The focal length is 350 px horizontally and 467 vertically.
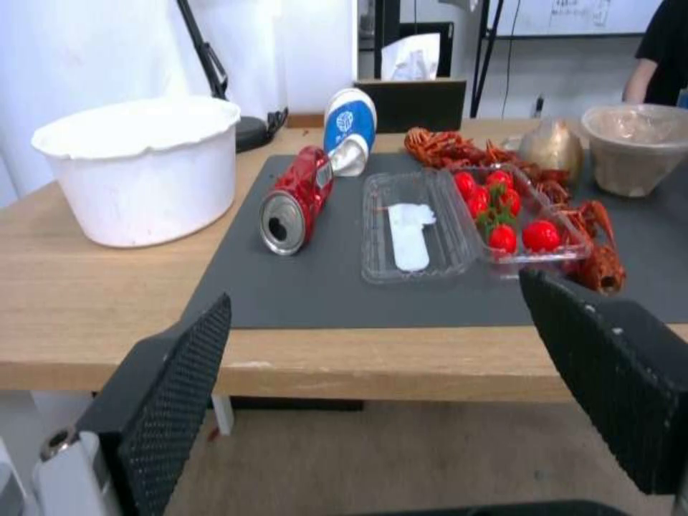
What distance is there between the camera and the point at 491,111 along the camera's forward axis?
2.82 meters

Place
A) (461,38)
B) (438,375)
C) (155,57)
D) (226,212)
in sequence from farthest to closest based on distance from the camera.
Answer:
(461,38), (155,57), (226,212), (438,375)

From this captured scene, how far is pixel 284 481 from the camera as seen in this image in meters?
1.03

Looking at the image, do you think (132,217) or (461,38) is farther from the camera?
(461,38)

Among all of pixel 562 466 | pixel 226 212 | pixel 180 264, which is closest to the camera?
pixel 180 264

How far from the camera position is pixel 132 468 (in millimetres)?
70

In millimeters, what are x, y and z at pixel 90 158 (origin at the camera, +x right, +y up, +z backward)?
(-245, 76, -339)

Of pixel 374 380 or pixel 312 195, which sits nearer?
pixel 374 380

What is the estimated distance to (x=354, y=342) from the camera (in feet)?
0.91

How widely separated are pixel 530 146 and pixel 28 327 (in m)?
0.62

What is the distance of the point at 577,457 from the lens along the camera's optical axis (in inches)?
42.18

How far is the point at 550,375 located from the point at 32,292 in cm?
46.7

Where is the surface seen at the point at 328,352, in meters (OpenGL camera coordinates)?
(-0.010, -0.052, -0.271)

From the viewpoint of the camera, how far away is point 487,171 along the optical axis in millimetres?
475

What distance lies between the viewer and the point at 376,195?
474mm

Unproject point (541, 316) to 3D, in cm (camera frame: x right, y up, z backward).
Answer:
(6.2, -1.3, -10.8)

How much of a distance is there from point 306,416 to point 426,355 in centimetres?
101.1

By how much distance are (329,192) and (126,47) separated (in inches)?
26.17

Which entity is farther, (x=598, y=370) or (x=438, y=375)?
(x=438, y=375)

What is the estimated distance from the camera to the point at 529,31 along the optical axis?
238.6 cm

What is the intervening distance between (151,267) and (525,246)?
1.275 ft

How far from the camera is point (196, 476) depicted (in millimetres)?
1050

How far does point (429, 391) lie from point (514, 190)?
24.9 cm
